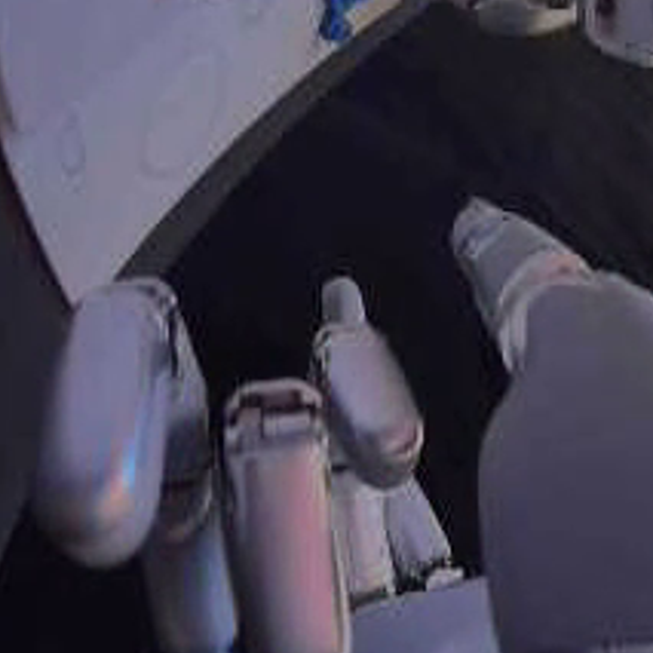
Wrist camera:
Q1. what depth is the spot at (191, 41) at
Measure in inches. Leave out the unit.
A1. 7.2

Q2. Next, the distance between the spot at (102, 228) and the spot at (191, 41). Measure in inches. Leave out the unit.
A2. 3.3

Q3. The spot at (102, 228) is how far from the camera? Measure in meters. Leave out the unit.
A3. 0.202

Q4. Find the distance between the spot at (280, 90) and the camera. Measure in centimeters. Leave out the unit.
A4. 30.0

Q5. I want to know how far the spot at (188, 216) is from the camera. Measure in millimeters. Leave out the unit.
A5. 297

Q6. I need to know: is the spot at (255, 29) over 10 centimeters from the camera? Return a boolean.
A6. true

